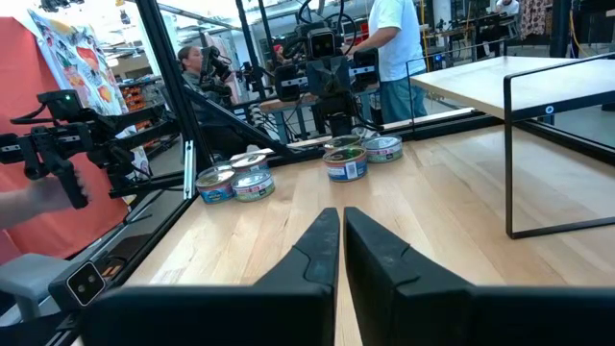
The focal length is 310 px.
<question>How far is the can at [344, 160] displaced sideways from the gripper fingers?
A: left by 5.3 cm
B: right by 5.3 cm</question>
<answer>B</answer>
<question>Let me know the depth of the can at [344, 160].
A: 55.3 cm
B: 81.7 cm</question>
<answer>A</answer>
